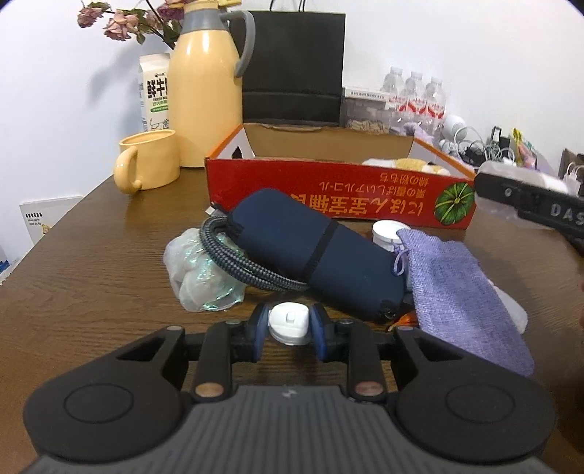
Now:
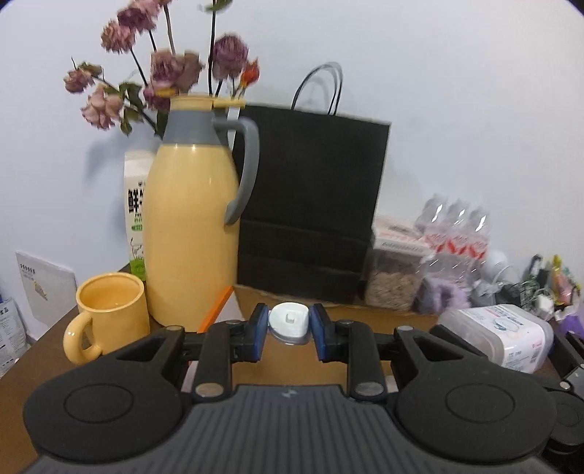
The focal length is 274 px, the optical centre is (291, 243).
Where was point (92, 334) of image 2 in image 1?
[135, 169]
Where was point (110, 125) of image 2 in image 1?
[127, 38]
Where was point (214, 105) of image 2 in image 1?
[219, 4]
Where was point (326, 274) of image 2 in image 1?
[311, 125]
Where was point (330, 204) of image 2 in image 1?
[307, 72]
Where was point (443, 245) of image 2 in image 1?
[404, 105]
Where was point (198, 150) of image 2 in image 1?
[210, 33]
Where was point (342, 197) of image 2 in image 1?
[315, 66]
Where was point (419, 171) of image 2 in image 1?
[376, 52]
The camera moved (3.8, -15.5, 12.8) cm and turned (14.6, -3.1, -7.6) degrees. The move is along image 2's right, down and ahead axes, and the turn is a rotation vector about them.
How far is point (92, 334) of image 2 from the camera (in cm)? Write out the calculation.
Match in image 1: (135, 169)
Lens distortion: too large to triangulate
Depth by eye ≈ 24.8 cm
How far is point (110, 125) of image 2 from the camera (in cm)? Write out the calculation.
Match in image 1: (127, 38)
Lens distortion: too large to triangulate
Depth by eye ≈ 33.7 cm
